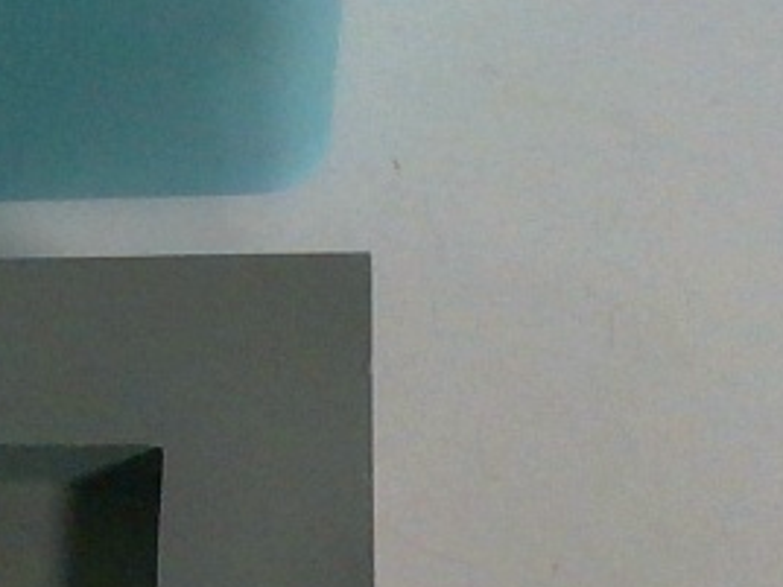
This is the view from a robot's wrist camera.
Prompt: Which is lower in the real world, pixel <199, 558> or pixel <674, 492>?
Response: pixel <674, 492>

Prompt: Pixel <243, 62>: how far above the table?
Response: 48 mm

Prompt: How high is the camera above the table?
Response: 196 mm

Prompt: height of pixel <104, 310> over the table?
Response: 84 mm

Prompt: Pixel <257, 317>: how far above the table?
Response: 84 mm

